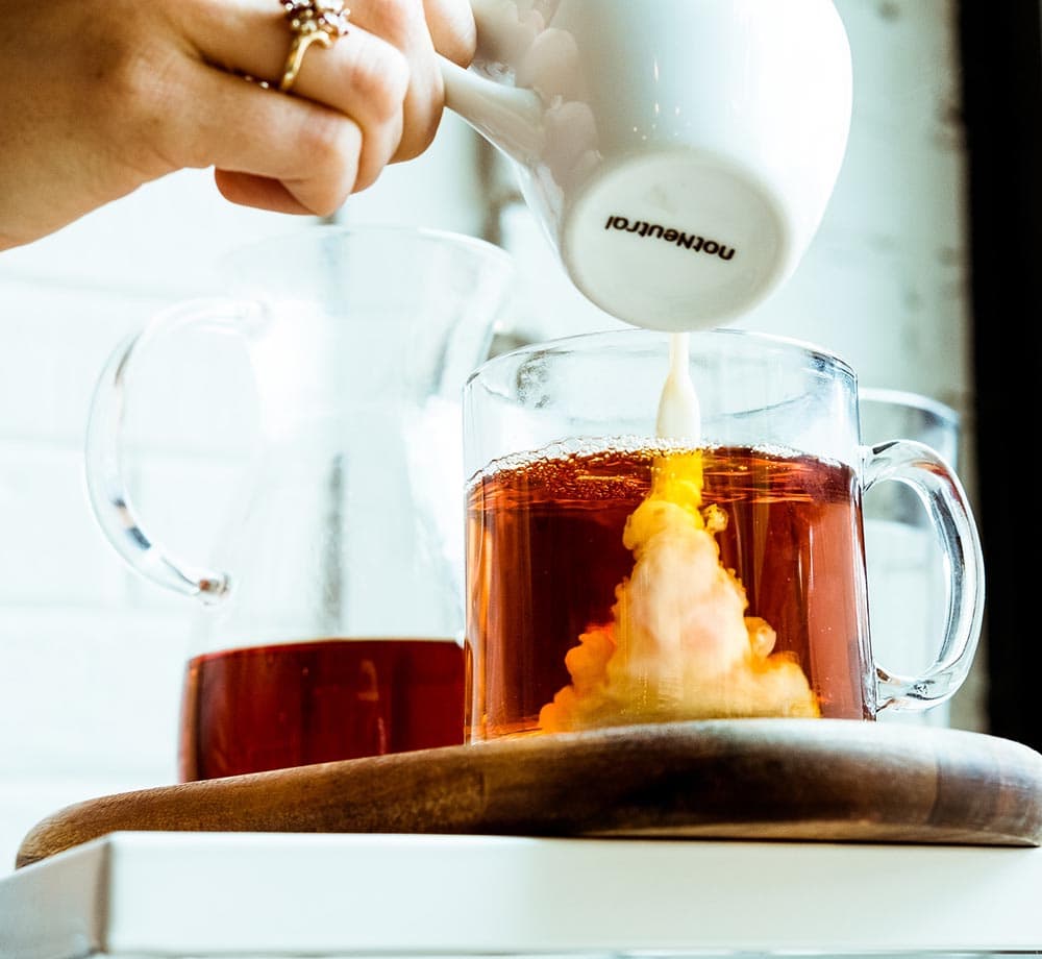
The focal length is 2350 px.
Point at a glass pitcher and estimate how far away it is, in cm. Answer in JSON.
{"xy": [324, 497], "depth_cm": 59.5}
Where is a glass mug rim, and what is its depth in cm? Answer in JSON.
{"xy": [659, 345], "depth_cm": 50.3}
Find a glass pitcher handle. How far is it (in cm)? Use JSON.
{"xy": [112, 451], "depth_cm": 58.7}
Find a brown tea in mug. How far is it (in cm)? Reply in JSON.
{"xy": [664, 590], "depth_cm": 47.2}
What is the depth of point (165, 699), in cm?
77.7
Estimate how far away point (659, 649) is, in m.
0.47
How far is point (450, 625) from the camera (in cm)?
58.3
